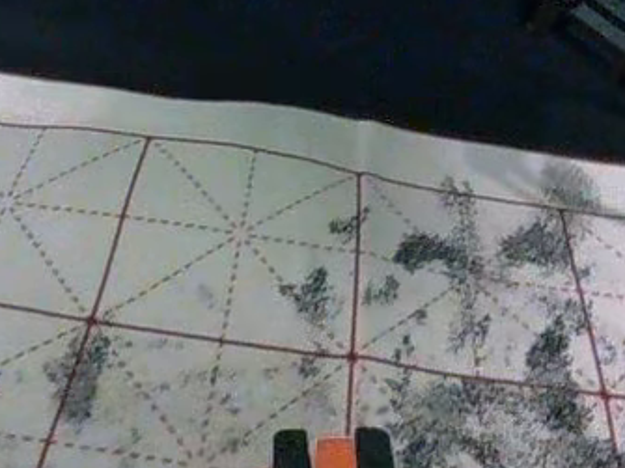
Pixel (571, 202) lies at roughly 35.6 centimeters from the camera.
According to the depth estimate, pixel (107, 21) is 40.1 centimeters from the camera.
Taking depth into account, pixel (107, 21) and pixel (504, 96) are 22.3 centimeters apart.
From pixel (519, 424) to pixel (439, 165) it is 13.6 centimeters.
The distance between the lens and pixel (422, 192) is 34.5 centimeters.
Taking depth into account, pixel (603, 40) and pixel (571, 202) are 12.0 centimeters apart.
